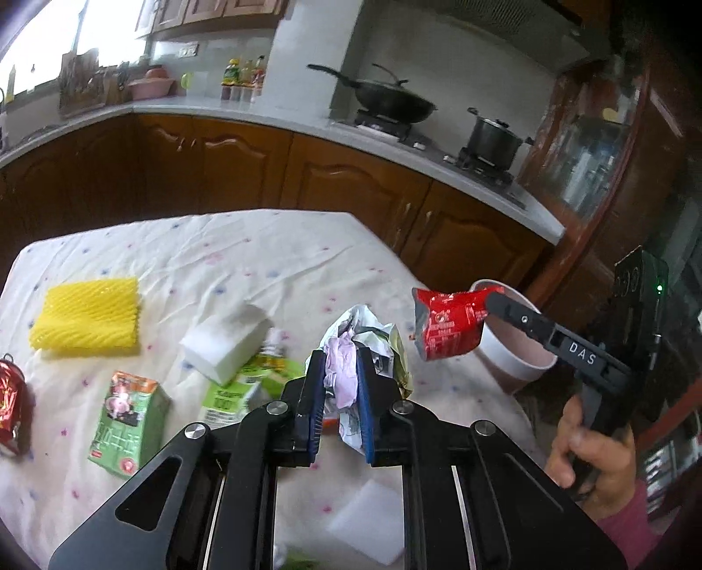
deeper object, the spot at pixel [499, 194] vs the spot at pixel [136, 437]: The spot at pixel [499, 194]
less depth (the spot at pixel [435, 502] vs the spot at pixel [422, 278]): The spot at pixel [435, 502]
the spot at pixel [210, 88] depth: 41 in
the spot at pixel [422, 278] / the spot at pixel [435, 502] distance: 37 in
